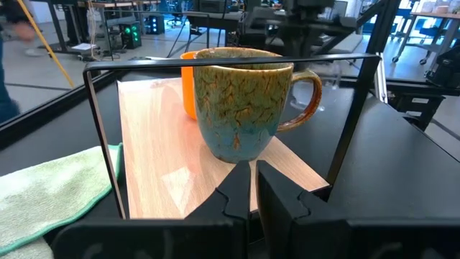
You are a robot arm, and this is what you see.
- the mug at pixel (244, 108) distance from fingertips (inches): 5
